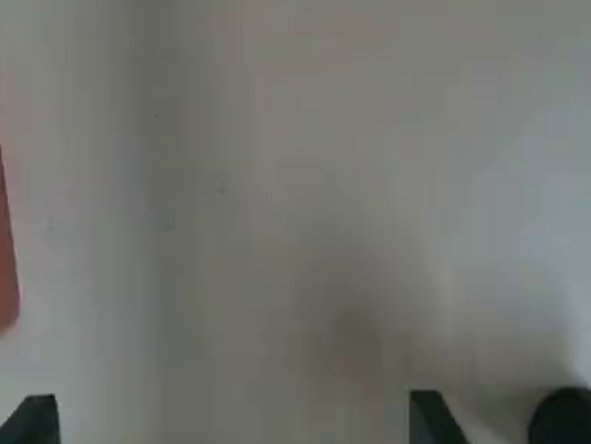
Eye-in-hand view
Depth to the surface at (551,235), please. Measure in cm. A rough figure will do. 60 centimeters.
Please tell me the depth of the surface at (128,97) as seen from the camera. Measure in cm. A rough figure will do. 60 centimeters.
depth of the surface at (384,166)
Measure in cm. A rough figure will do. 60 centimeters.
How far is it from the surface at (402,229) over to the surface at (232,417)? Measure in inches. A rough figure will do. 10 inches.
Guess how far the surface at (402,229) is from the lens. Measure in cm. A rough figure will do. 60 centimeters.
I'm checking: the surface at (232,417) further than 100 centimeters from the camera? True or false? False.
